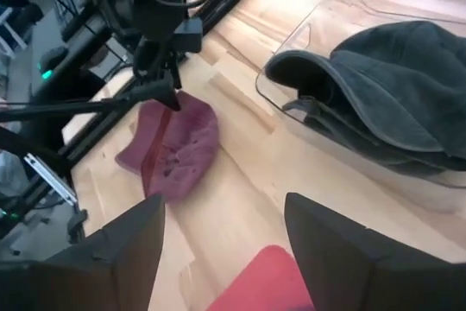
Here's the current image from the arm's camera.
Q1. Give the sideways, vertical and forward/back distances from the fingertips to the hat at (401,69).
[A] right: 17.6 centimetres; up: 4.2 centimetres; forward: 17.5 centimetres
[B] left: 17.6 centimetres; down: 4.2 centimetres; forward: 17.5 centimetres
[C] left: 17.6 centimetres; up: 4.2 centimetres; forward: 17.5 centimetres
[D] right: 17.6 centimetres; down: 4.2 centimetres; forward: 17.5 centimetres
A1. [A]

